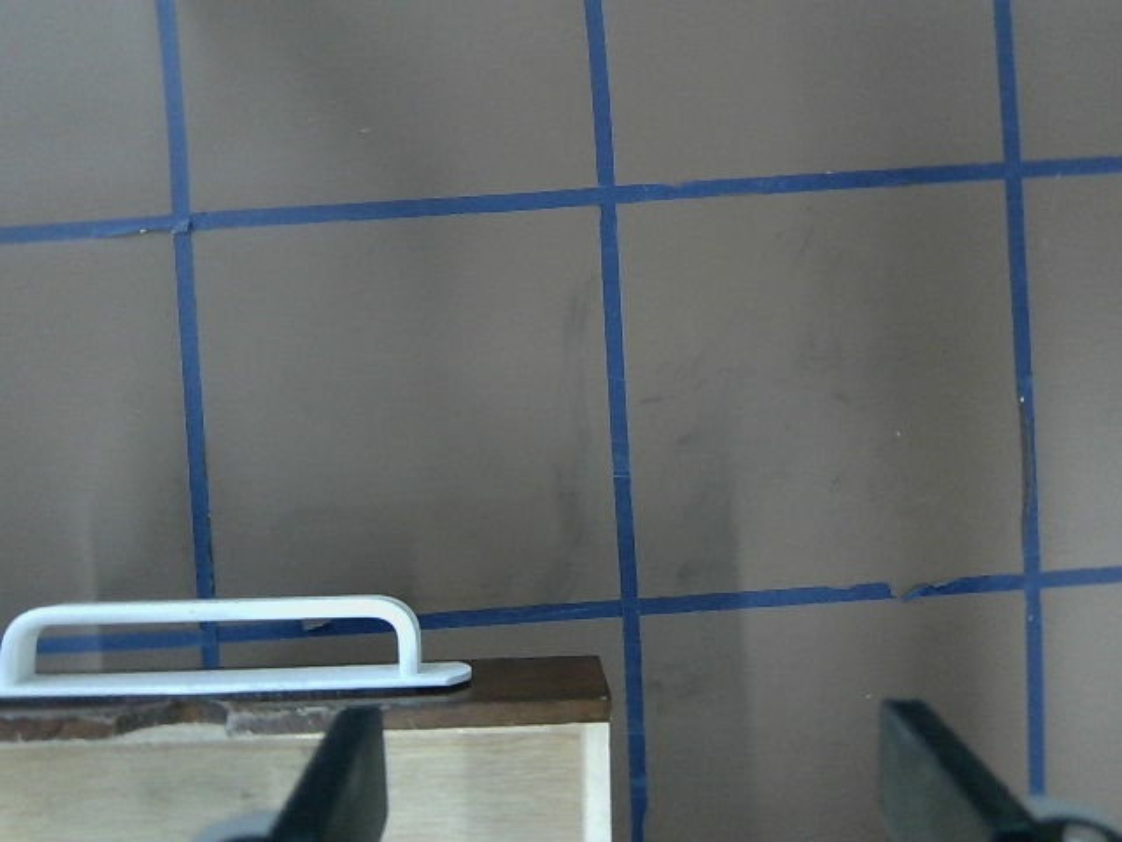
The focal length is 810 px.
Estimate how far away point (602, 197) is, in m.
0.47
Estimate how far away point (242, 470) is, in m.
0.47
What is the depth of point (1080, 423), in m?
0.48
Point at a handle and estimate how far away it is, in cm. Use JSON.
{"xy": [21, 679], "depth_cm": 32.4}
